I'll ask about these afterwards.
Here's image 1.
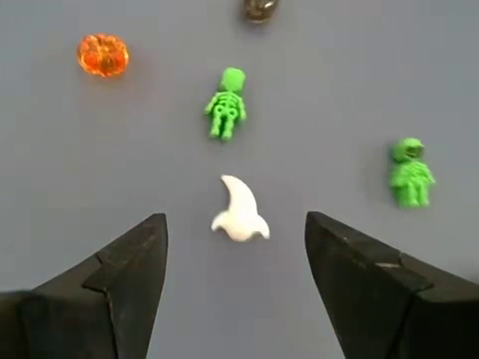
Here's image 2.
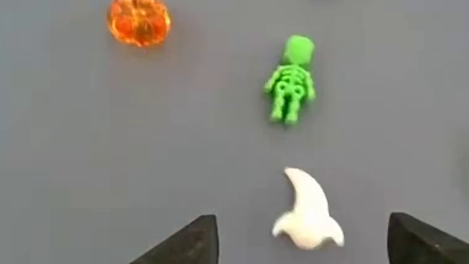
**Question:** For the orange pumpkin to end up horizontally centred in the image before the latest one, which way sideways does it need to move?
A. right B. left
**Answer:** A. right

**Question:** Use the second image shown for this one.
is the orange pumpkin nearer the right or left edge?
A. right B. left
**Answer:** B. left

